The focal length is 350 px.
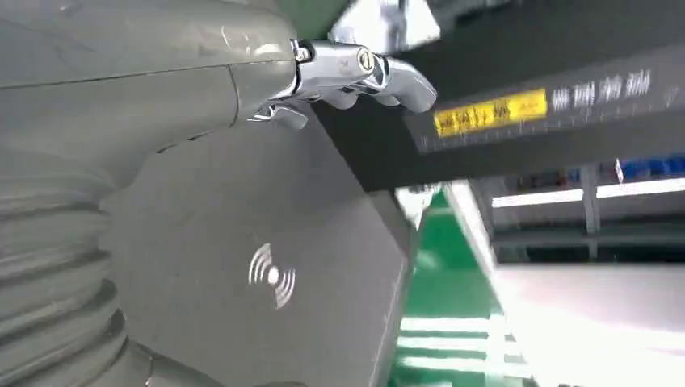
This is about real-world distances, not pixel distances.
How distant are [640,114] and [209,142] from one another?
284mm

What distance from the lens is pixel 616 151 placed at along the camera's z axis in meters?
0.250

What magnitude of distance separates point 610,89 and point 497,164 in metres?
0.093

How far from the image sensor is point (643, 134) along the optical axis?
235 millimetres

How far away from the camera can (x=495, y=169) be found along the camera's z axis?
29.4cm

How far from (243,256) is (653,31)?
0.922 ft

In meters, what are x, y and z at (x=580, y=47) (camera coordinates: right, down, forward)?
(0.141, -0.090, 0.208)

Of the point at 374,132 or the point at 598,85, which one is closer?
the point at 598,85

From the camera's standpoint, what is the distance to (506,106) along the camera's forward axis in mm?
250

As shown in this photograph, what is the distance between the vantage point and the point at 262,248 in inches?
9.95

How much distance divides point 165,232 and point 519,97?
9.63 inches

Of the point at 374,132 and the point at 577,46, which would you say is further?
the point at 374,132

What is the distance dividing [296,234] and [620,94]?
0.819 feet

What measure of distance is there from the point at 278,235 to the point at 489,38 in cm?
20.3

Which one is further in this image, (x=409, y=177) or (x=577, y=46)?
(x=409, y=177)

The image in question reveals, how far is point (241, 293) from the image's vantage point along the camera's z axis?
0.754 feet

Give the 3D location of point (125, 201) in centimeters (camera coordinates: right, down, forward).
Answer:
(-11.3, 0.3, 17.4)

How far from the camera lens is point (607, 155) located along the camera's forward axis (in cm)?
25.4

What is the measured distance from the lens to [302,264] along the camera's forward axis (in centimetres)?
29.1

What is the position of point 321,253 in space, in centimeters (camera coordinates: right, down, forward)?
(-2.5, 5.4, 31.7)

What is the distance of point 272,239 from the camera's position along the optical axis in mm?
263
